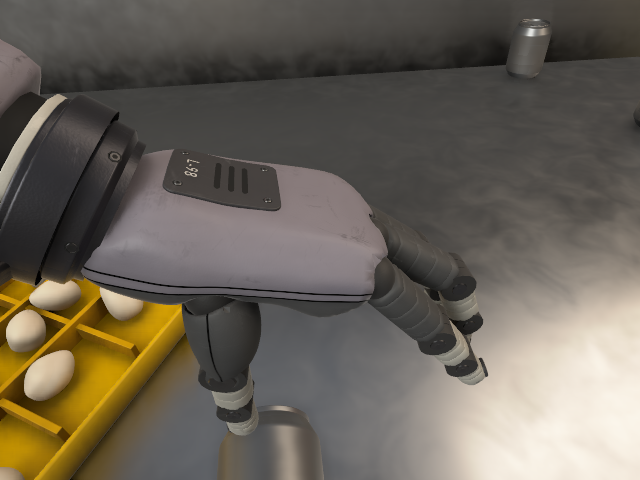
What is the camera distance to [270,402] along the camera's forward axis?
35.3 centimetres

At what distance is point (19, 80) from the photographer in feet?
0.401

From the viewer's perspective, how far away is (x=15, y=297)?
46.0 centimetres

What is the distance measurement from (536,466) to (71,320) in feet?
1.376

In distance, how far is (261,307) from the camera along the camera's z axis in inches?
17.06

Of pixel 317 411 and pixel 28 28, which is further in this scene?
pixel 28 28

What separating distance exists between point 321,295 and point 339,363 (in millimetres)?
255

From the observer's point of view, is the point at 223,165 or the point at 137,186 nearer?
the point at 137,186

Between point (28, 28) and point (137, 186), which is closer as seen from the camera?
point (137, 186)

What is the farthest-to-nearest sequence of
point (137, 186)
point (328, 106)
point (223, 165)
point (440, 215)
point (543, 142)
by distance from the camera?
1. point (328, 106)
2. point (543, 142)
3. point (440, 215)
4. point (223, 165)
5. point (137, 186)

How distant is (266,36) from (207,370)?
3.408 ft

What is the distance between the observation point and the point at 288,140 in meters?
0.715

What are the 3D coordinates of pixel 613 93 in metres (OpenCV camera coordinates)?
(0.551, -0.275, 0.776)

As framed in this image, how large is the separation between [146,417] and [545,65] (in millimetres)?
1003

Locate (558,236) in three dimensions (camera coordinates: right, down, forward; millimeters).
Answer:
(281, -4, 487)

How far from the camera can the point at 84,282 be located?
18.57 inches

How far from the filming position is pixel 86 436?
0.318m

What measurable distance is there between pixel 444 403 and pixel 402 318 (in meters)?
0.225

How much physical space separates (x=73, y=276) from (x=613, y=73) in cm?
104.9

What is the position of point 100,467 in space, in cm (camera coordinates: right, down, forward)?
(-17.0, 17.7, 32.1)

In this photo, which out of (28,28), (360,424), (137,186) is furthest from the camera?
(28,28)

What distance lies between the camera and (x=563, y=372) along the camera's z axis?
14.04 inches

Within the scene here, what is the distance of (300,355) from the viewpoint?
386mm
